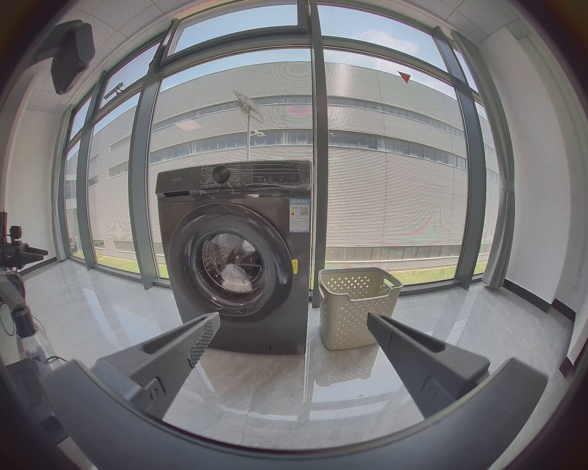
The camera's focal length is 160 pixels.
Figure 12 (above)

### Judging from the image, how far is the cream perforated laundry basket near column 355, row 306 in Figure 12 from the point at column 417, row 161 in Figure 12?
115.2cm

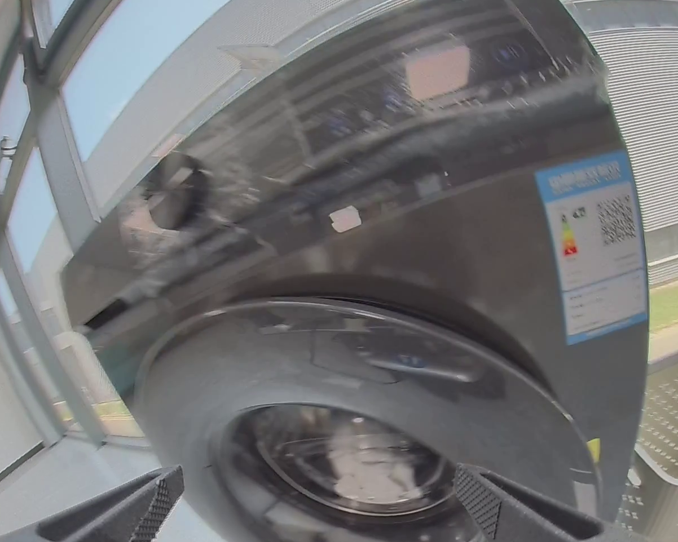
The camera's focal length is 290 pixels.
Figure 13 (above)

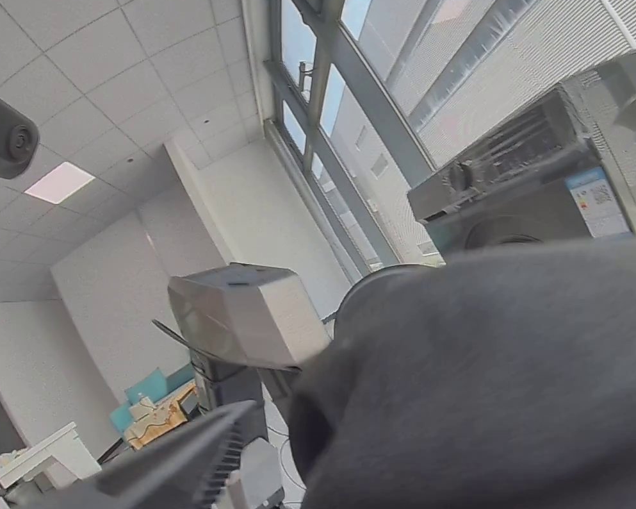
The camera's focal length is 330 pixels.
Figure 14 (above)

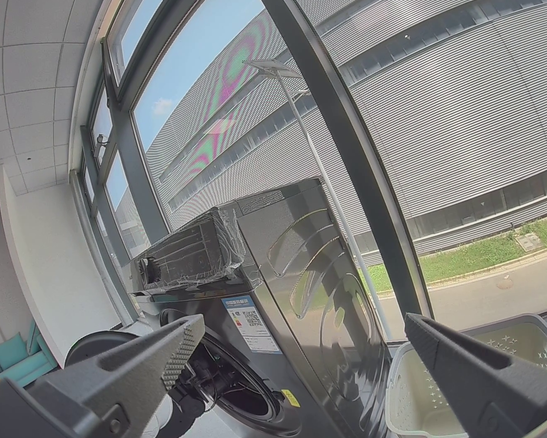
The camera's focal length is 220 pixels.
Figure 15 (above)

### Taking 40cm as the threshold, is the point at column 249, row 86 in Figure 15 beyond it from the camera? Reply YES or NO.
YES

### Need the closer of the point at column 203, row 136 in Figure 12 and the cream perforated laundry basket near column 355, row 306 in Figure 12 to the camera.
The cream perforated laundry basket near column 355, row 306 in Figure 12

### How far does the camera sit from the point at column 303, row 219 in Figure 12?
52.3cm

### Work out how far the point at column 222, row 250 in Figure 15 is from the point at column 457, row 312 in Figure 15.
83.8cm

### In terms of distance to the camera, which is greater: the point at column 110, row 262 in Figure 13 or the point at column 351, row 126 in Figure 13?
The point at column 110, row 262 in Figure 13

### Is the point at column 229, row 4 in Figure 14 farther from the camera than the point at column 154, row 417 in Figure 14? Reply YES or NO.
NO

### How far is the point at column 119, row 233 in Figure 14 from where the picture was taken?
482.3cm

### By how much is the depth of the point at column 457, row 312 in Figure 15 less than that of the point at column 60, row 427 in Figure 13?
154.1cm

